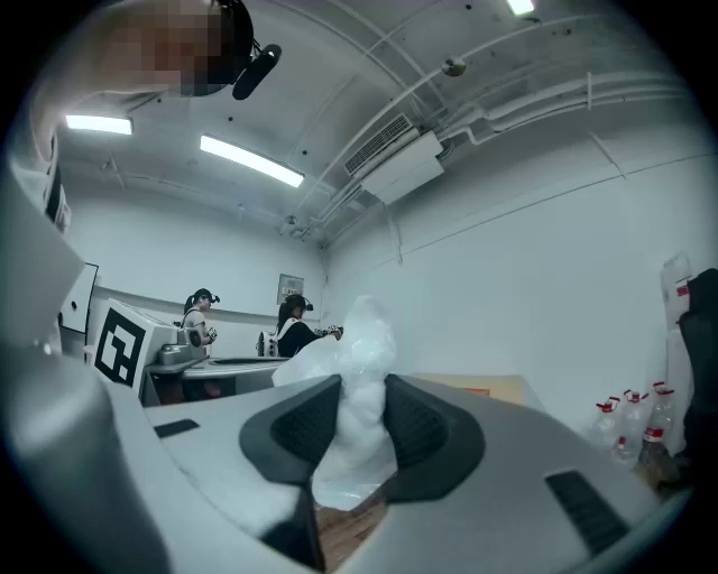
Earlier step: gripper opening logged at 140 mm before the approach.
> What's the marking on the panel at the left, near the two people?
black and white square fiducial marker
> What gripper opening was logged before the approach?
The gripper opening was logged at 140 mm.
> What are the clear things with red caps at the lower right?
plastic bottles
> Guess how far the point at pixel x=499, y=388 is from the lens.
About 2.8 feet
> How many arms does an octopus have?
An octopus has eight arms.
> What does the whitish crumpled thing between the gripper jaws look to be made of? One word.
plastic
